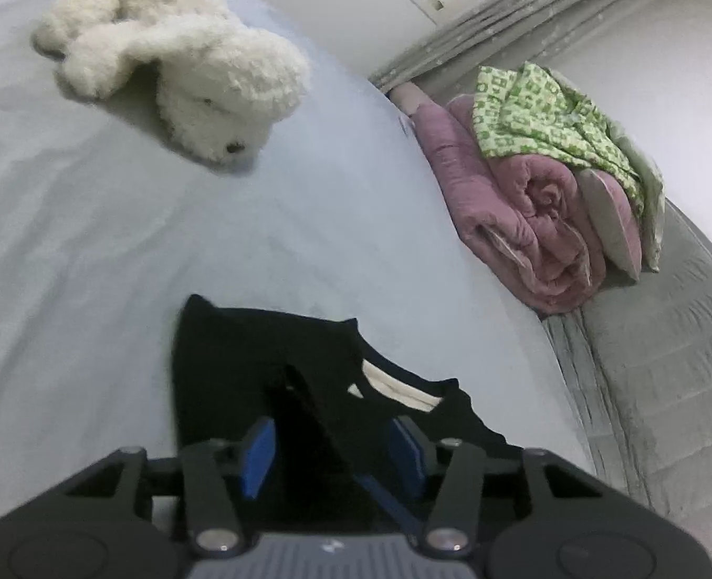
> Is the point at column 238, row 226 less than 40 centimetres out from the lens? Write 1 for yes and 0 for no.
1
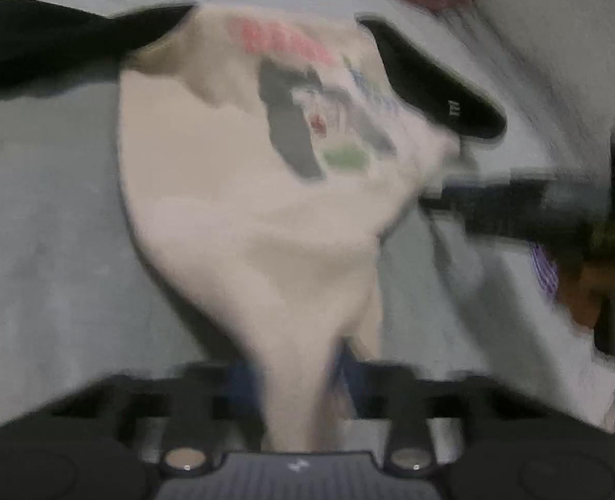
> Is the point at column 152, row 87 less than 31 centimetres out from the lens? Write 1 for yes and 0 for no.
1
